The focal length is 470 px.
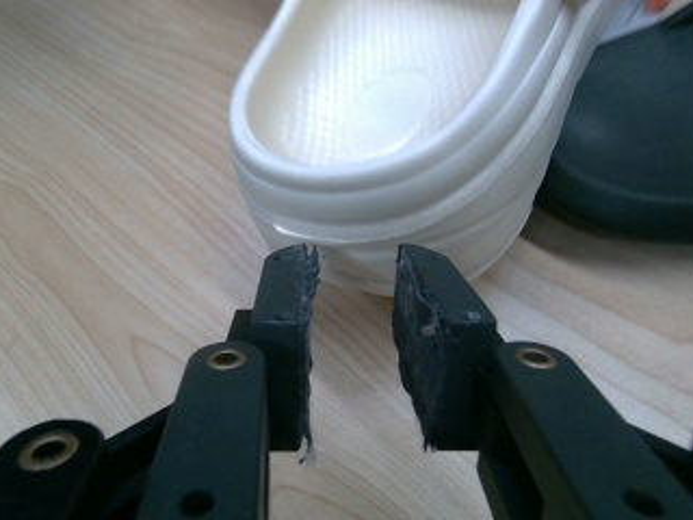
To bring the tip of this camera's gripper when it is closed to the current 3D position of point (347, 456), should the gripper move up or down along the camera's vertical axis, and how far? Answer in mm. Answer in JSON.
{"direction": "down", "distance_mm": 54}

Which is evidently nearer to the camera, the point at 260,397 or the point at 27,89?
the point at 260,397

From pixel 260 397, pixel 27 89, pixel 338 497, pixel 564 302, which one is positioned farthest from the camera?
pixel 27 89

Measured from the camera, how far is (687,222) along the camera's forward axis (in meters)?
0.149

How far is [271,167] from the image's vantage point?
11.2 cm

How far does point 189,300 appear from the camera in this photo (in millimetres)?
177

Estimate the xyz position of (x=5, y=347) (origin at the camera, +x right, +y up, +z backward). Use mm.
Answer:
(-135, -35, -176)

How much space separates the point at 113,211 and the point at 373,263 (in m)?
0.135

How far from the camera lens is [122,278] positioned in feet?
0.606

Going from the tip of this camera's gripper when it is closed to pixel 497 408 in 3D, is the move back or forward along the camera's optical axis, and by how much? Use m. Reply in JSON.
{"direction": "back", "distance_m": 0.039}

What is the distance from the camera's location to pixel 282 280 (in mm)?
89

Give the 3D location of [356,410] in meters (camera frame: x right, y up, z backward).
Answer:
(0.003, -0.048, -0.152)

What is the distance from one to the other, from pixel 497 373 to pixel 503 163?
0.055m

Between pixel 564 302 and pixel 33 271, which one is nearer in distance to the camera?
pixel 564 302

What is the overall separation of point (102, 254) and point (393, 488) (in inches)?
5.70

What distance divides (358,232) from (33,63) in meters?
0.255

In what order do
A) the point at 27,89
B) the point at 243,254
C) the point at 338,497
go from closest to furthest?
the point at 338,497
the point at 243,254
the point at 27,89

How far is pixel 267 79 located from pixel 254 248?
2.51 inches

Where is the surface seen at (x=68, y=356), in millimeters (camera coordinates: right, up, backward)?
(-106, -37, -171)

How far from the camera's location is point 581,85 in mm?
169

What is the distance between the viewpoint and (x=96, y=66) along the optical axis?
25.0cm

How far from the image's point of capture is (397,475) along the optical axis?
0.465 ft

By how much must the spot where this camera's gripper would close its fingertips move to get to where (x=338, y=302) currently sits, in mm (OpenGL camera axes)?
(-4, -9, -57)

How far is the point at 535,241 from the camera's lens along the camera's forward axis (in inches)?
6.80

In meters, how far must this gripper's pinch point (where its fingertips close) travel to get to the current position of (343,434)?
0.060
